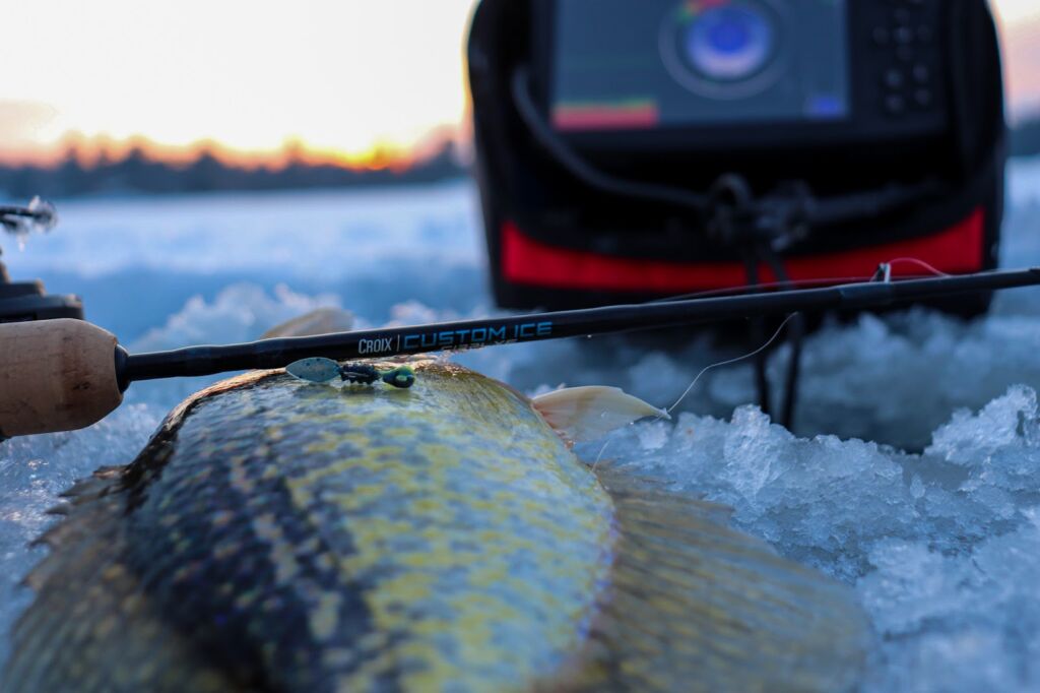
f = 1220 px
distance camera to the black cable at (791, 337) (inches): 21
viewer distance to point (710, 309) (inches): 16
camera range to point (10, 296) (inches): 17
the black cable at (791, 337) to point (710, 309) dist (inches): 6
camera proximity point (981, 189) vs point (580, 419): point (580, 419)
distance point (580, 419) to point (10, 296) (inches): 8
